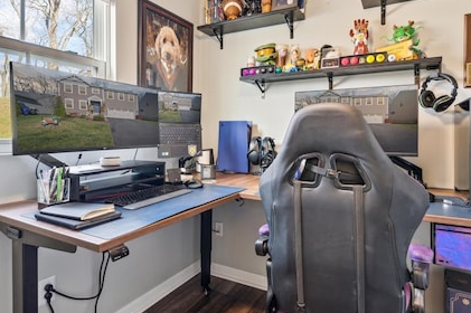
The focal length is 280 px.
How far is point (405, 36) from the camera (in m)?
1.775
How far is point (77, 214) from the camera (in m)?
1.129
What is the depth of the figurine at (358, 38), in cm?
194.0
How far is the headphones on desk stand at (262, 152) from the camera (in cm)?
213.5
